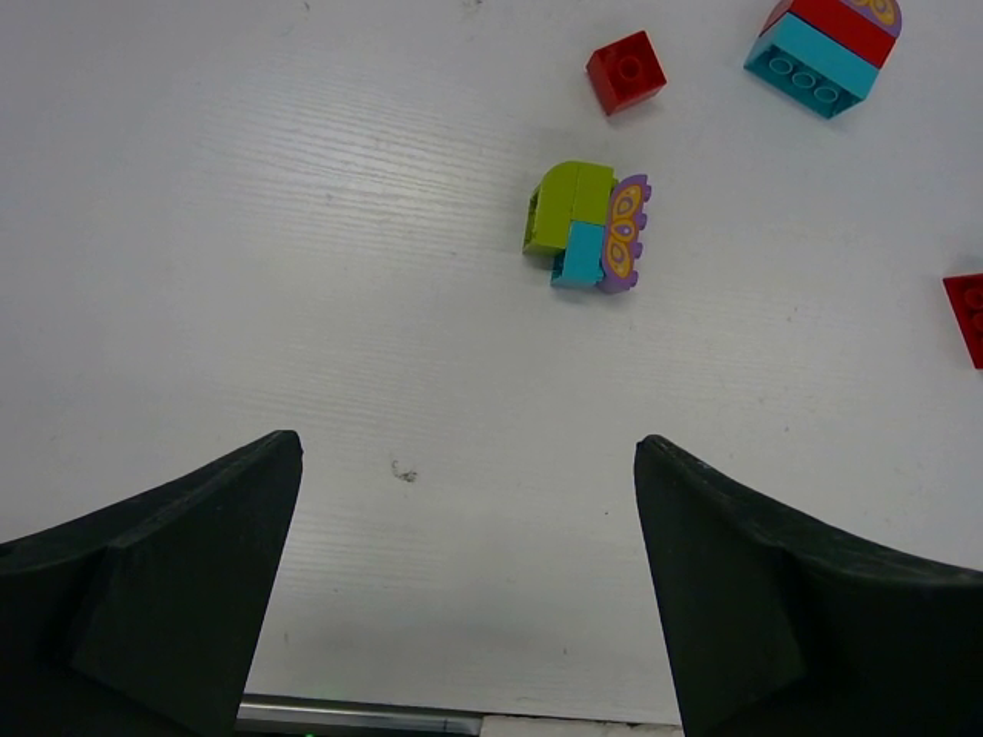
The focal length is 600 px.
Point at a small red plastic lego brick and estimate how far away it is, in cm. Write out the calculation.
Pixel: (625, 72)
Edge pixels: (593, 87), (656, 59)
Size in the image = √((656 - 593)² + (87 - 59)²) = 69 px
Actual size ≈ 3.6 cm
Depth = focal length × actual size / size in the image = 600 × 3.6 / 69 = 31.3 cm
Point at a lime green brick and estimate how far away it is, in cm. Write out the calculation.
Pixel: (595, 183)
Edge pixels: (588, 223), (600, 166)
Size in the image = √((600 - 588)² + (223 - 166)²) = 58 px
Actual size ≈ 3.1 cm
Depth = focal length × actual size / size in the image = 600 × 3.1 / 58 = 32.1 cm
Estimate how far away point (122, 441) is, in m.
0.33
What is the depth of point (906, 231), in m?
0.37
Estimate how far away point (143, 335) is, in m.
0.33
